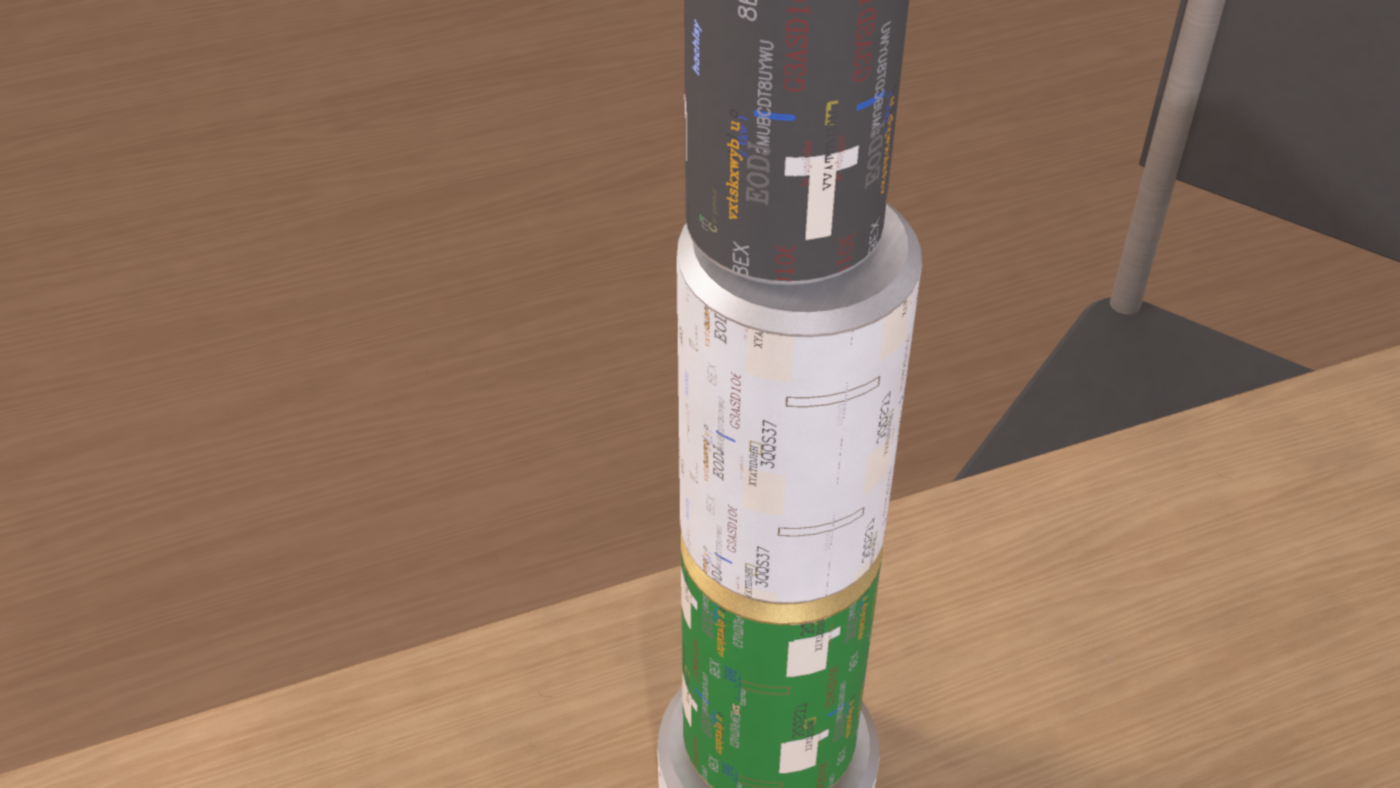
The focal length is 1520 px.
In terms of distance to the camera, between point [788, 11] and point [840, 534] the larger belongs to point [840, 534].
The z-distance from the camera to the can at [792, 418] is 411 mm.
Looking through the camera, point [869, 603] is about 494 mm away.
